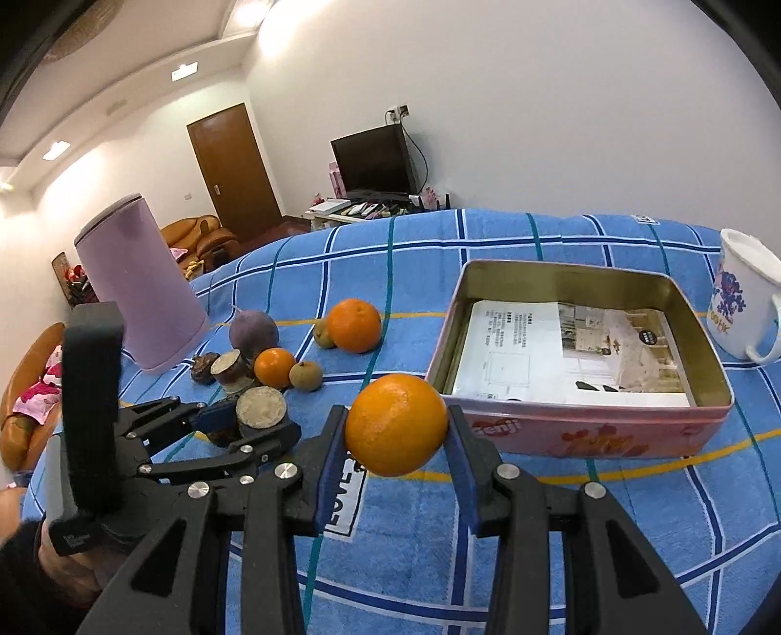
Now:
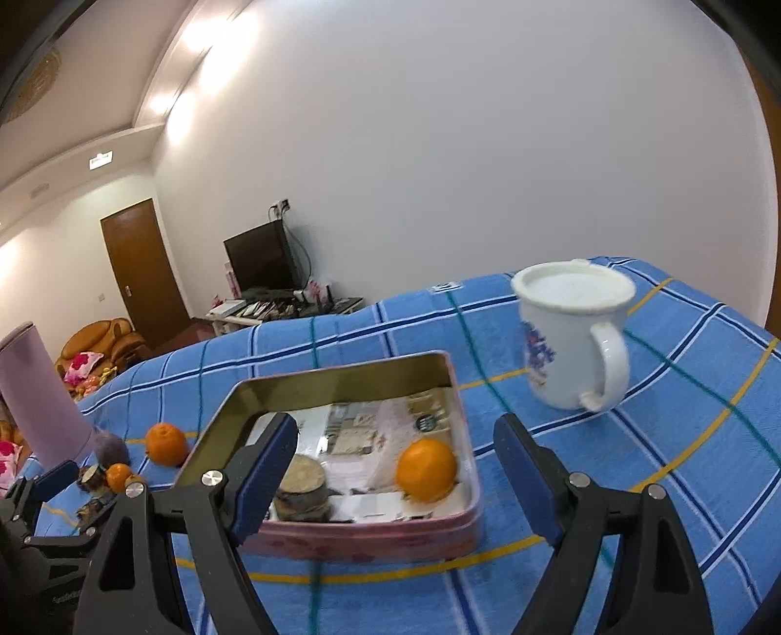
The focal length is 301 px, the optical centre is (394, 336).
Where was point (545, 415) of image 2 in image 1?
[723, 356]
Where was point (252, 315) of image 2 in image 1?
[359, 215]
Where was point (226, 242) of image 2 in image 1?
[333, 142]
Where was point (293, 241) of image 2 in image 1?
[411, 145]
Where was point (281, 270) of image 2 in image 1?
[394, 174]
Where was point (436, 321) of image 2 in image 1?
[644, 248]
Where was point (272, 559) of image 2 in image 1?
[540, 460]
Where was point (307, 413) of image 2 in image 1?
[531, 307]
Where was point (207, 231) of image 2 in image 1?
[307, 134]
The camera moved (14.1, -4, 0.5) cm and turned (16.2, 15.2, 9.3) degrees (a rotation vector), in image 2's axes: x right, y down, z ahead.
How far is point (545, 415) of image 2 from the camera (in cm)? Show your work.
Same point in image 1: (723, 356)
Lens distortion: too large to triangulate
Depth ≈ 21.3 cm
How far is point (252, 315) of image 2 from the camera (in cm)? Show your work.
Same point in image 1: (359, 215)
Lens distortion: too large to triangulate
Depth ≈ 182.7 cm
